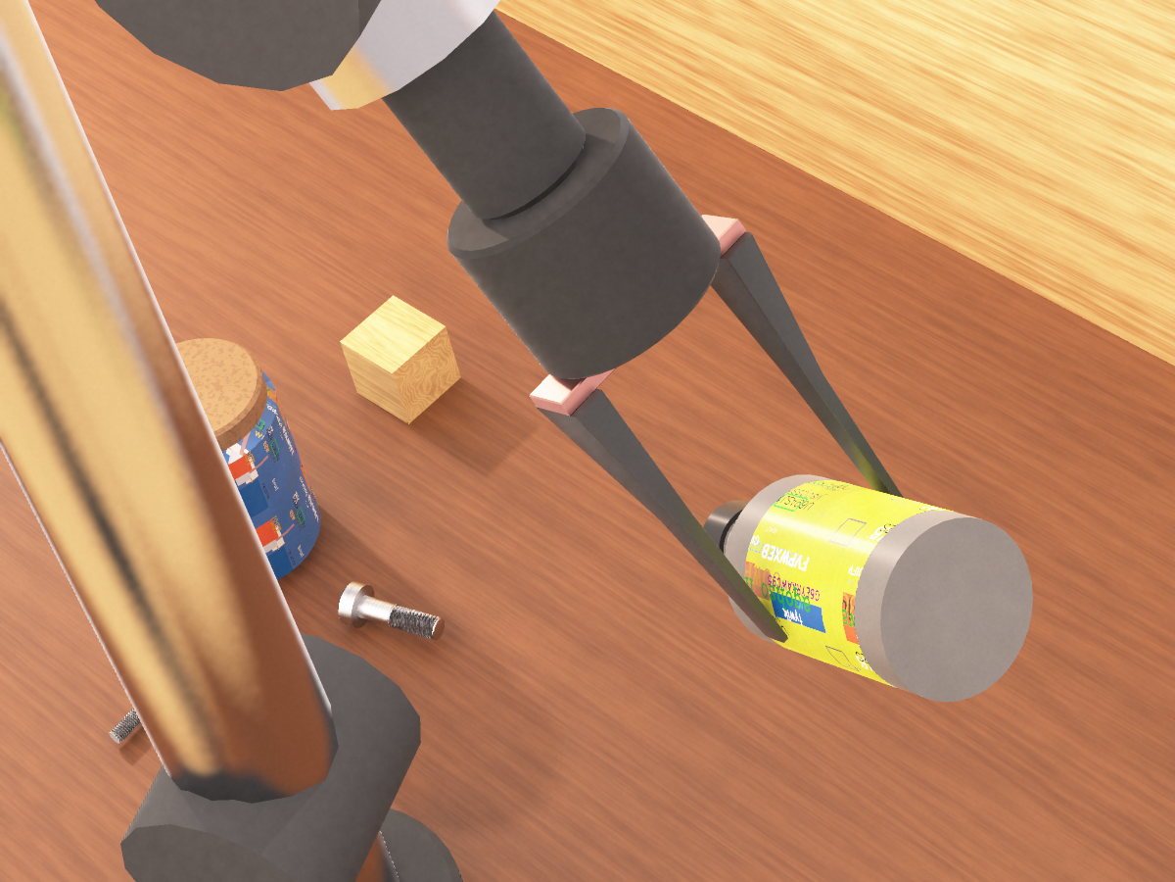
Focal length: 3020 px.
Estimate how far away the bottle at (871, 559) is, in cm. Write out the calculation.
Actual size ≈ 6.0 cm
Opposite edges: (835, 665), (894, 496)
Apparent size = √((894 - 835)² + (665 - 496)²) = 179 px
Distance from the camera = focal length × actual size / apparent size = 3020 × 6.0 / 179 = 101.2 cm
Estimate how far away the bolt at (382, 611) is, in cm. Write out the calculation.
Actual size ≈ 5.6 cm
Opposite edges: (340, 599), (443, 629)
Apparent size = √((443 - 340)² + (629 - 599)²) = 107 px
Distance from the camera = focal length × actual size / apparent size = 3020 × 5.6 / 107 = 158.1 cm
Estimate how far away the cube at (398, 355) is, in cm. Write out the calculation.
Actual size ≈ 5.7 cm
Opposite edges: (366, 319), (436, 398)
Apparent size = √((436 - 366)² + (398 - 319)²) = 106 px
Distance from the camera = focal length × actual size / apparent size = 3020 × 5.7 / 106 = 162.4 cm
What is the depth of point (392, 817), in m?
1.417
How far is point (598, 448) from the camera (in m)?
0.981
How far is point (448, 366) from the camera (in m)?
1.632
